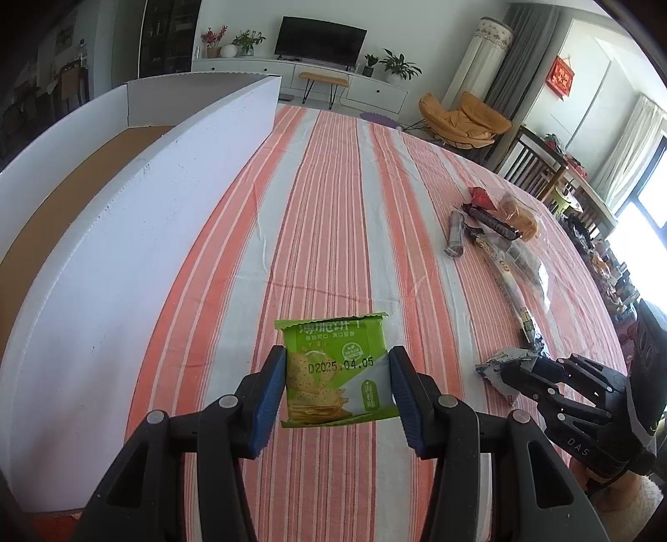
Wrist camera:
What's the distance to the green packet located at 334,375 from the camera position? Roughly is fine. About 11 cm
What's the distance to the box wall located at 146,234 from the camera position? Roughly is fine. About 11 cm
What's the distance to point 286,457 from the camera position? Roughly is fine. About 12 cm
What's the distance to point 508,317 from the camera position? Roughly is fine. About 24 cm
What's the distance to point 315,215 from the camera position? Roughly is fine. About 25 cm
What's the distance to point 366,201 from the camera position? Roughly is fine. About 29 cm
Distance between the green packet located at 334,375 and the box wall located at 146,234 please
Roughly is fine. About 13 cm
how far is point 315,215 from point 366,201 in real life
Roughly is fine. About 7 cm
